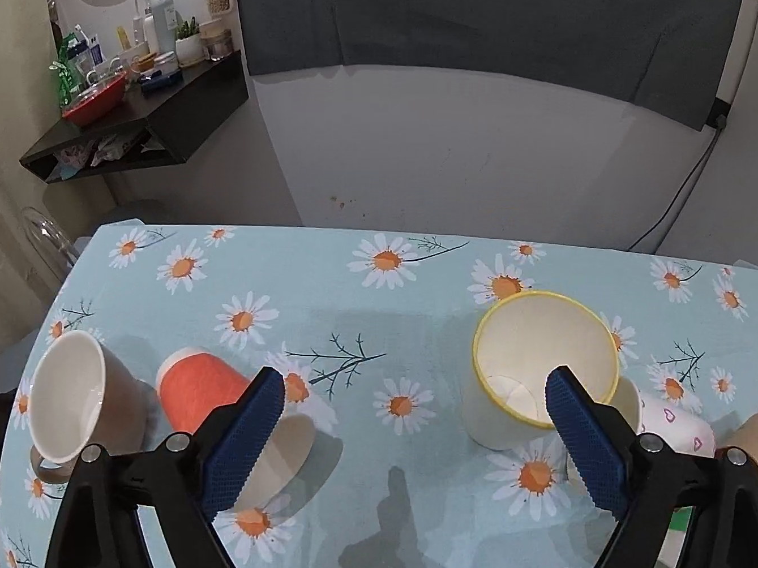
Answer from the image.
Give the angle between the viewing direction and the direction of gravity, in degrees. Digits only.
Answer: 38
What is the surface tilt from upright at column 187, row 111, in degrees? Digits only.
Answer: 2
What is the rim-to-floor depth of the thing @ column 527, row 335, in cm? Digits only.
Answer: 8.6
